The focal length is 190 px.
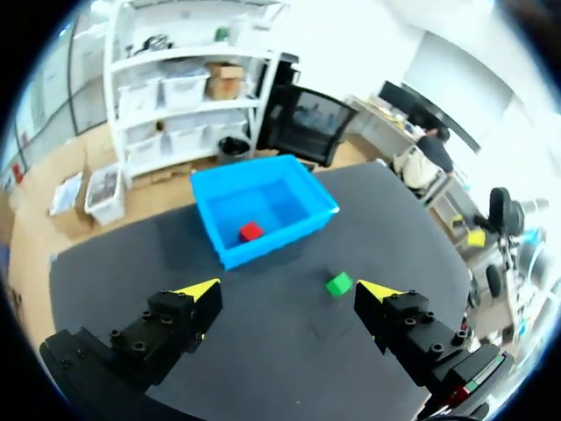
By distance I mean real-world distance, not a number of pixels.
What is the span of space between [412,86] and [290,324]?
11.847ft

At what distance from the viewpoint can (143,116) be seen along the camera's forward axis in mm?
753

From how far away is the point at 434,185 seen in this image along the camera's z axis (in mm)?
1597

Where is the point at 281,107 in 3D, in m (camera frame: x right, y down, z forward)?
(-0.040, -0.651, 0.990)

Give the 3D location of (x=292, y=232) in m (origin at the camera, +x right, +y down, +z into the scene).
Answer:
(0.006, 0.030, 0.302)

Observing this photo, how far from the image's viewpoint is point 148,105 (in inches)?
29.99

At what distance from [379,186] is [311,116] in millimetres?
673

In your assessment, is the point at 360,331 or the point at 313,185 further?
the point at 313,185

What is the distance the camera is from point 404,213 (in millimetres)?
539

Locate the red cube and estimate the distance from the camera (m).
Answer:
[252, 231], 0.301 m

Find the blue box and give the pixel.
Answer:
(268, 250)

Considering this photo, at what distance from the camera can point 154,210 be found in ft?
3.411

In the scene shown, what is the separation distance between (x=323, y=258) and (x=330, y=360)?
0.192 metres

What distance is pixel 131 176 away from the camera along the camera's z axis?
100.8 cm

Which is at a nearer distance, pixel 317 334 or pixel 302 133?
pixel 317 334

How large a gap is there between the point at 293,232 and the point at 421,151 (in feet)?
6.199

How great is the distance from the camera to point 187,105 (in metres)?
0.879

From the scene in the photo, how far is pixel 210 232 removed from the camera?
0.235 m

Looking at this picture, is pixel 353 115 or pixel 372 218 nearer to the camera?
pixel 372 218
